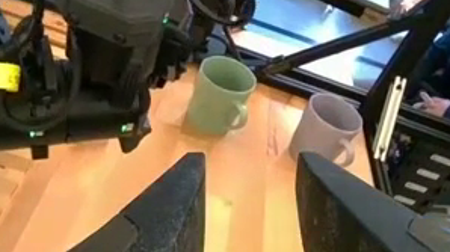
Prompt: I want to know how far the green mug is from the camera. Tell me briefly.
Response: Depth: 783 mm.

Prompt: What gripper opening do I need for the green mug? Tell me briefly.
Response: Somewhere near 79 mm.

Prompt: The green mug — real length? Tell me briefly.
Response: Looks like 121 mm.

